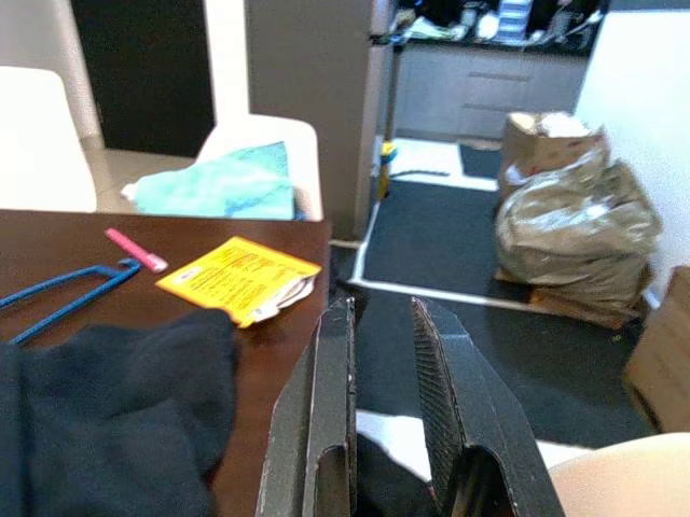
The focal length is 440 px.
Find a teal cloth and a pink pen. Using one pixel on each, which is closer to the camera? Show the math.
Teal cloth: at (245, 183), depth ≈ 86.5 cm
Pink pen: at (152, 261), depth ≈ 50.0 cm
Depths: 50.0 < 86.5
Closer: pink pen
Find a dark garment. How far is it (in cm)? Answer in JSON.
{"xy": [115, 415], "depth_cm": 27.2}
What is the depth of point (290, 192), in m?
0.864
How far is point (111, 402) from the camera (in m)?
0.285
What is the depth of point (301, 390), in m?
0.077
